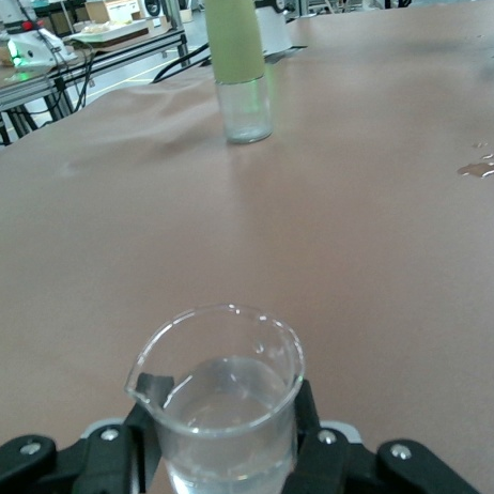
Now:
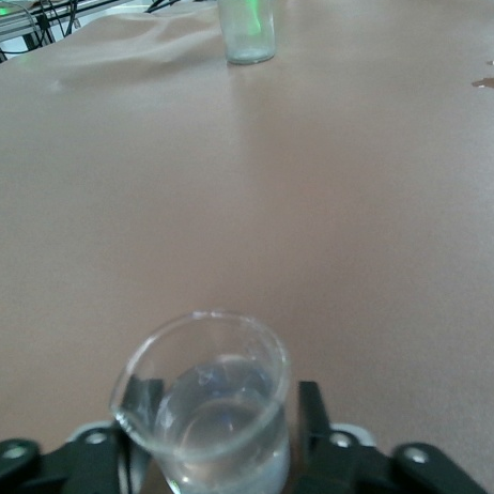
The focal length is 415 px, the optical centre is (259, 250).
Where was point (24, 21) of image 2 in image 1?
[42, 85]
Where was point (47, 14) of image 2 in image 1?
[64, 77]
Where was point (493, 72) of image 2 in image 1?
[478, 156]
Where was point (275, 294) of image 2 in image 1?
hidden
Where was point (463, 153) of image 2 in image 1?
[444, 255]
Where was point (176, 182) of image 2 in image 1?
[172, 285]
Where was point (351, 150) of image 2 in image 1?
[337, 249]
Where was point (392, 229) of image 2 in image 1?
[371, 346]
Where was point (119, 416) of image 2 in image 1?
on the gripper
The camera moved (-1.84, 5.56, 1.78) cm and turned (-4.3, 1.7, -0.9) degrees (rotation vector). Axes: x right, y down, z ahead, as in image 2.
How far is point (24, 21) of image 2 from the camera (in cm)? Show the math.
Same point in image 1: (42, 85)
Lens distortion: small
Corrected for the turn = (42, 85) rotated by (4.3, -1.7, 0.9) degrees = (21, 41)
Disparity in y = 41 - 21 = 20 px
Pixels from centre = 41 - 250 = -209 px
Depth = (focal length * move down - pixels from centre * move ahead) / disparity = (415 * 5.56 - (-209) * 1.78) / 20 = (2307.4 - (-372.02)) / 20 = 2679.42 / 20 = 134.0 cm
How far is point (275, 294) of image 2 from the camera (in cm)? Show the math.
Same point in image 1: hidden, so can't triangulate
Depth by eye: about 22.0 cm
